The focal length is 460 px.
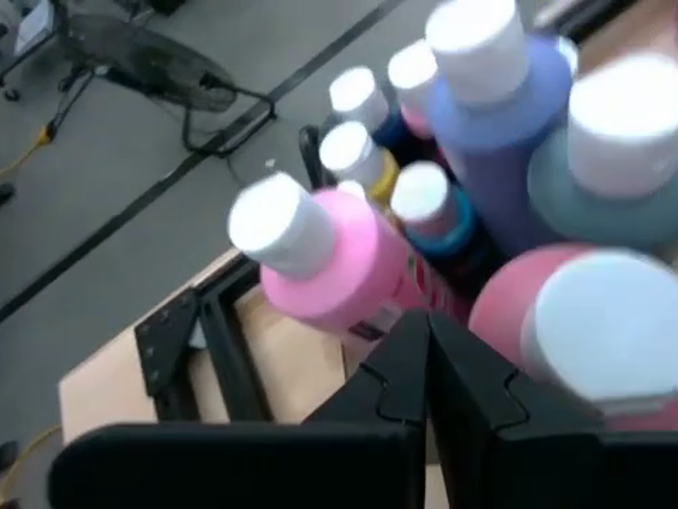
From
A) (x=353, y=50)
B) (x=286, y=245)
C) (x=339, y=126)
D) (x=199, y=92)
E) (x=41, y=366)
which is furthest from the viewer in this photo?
(x=41, y=366)

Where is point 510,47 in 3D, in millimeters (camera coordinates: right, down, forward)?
(48, -58, 123)

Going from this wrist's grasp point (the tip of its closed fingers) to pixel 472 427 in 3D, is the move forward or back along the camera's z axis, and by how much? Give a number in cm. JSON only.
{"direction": "back", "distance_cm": 4.4}

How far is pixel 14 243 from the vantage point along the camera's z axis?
7.327 feet

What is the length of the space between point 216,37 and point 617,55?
2.152 m

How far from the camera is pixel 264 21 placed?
199.4 centimetres

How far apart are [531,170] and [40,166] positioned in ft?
9.065

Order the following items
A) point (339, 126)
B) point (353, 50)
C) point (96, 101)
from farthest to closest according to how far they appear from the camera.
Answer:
point (96, 101)
point (353, 50)
point (339, 126)

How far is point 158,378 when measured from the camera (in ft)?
1.091

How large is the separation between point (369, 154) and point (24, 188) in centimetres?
268.1

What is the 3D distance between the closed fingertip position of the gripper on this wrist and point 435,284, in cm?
8.9

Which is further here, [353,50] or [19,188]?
[19,188]

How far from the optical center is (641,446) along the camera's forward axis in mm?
32

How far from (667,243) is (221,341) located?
10.91 inches

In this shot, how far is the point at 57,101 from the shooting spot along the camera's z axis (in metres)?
2.555

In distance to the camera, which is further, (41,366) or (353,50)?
(41,366)

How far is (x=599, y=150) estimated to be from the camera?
10.4cm

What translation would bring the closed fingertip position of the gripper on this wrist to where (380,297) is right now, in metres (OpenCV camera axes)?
(-0.006, -0.005, 0.050)

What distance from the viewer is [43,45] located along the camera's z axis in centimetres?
282.2

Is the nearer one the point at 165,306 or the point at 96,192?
the point at 165,306

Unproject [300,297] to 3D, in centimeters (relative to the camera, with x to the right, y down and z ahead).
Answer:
(-1.3, 1.5, 15.8)

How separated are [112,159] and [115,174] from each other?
0.102 metres

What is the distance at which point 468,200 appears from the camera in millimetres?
185

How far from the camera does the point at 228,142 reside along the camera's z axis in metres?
1.777

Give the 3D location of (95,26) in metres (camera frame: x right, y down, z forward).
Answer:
(-0.711, -0.670, 1.410)

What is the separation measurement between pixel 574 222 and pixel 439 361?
6.6 centimetres

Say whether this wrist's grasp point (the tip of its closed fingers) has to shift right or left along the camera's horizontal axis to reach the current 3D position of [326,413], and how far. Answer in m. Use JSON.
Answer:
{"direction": "left", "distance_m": 0.022}
